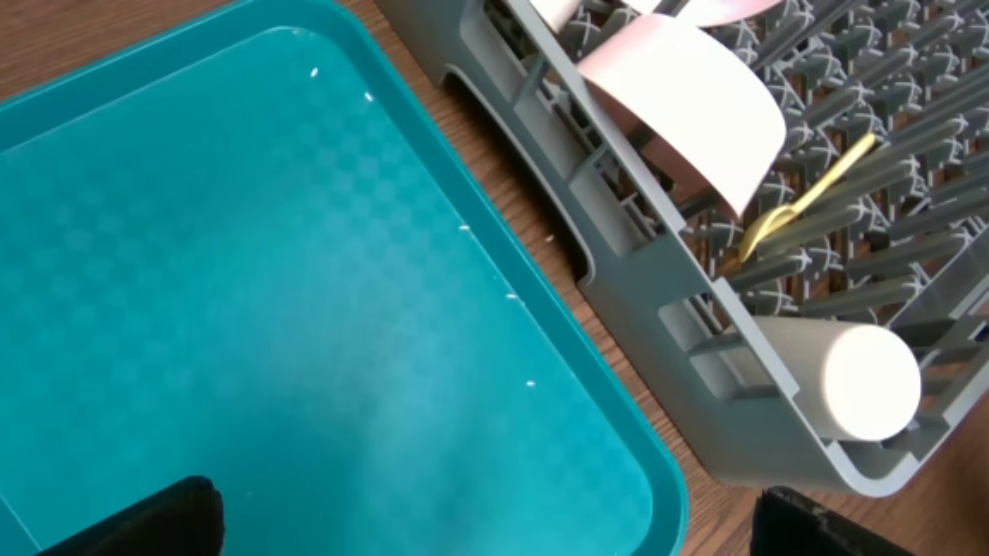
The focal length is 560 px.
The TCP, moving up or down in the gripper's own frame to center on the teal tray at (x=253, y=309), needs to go 6.1 cm down.
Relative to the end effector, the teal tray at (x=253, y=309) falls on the left.
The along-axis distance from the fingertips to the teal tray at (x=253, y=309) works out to 20.1 cm.
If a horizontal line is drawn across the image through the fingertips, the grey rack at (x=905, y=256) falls above it.
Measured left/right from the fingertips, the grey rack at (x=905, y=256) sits 28.2 cm right.
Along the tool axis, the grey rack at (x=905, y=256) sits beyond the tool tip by 28.2 cm.
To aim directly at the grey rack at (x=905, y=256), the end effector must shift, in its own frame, down.
